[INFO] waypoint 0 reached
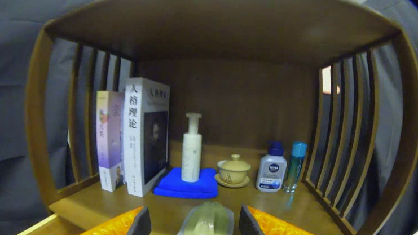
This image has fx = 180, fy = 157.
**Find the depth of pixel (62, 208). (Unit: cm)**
21.5 cm

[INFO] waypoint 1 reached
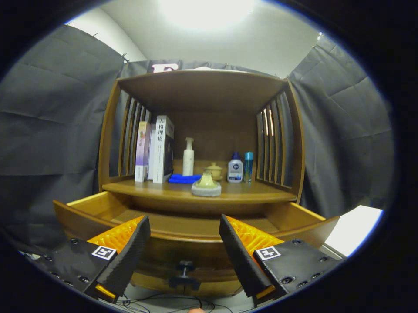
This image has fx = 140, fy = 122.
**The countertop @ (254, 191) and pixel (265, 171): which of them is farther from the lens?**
pixel (265, 171)

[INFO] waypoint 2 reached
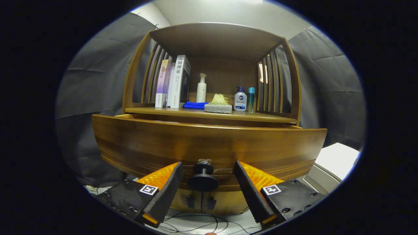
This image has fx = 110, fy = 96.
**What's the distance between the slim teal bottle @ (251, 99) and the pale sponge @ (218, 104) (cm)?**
30.2 cm

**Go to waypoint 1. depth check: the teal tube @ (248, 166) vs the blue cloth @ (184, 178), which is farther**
the teal tube

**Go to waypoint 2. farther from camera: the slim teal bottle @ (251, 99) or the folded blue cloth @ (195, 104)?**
the slim teal bottle

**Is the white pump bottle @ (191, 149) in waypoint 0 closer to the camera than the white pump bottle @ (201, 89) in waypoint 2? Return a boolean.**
true

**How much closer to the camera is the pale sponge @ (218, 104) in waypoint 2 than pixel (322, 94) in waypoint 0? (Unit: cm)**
15.0 cm

